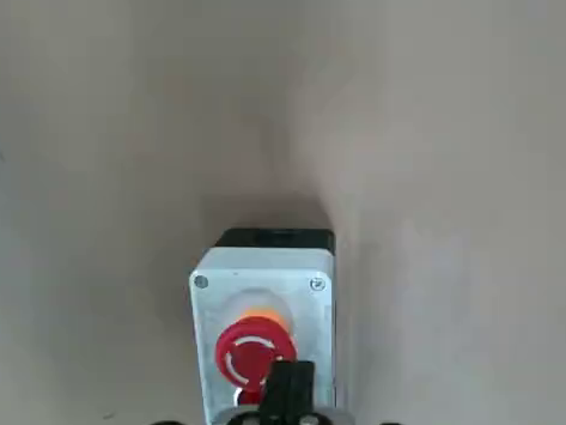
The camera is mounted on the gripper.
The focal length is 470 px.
> I need the actual distance from the spot at pixel (72, 68) to the spot at pixel (20, 315), not the on-screen one.
(A) 18 centimetres (B) 35 centimetres
A
> Is the spot at pixel (348, 111) out past 20 centimetres from the camera?
(A) No (B) Yes
B
> Work out how far the spot at pixel (20, 315) is from the camera's viewpoint.
(A) 65 centimetres (B) 33 centimetres
B
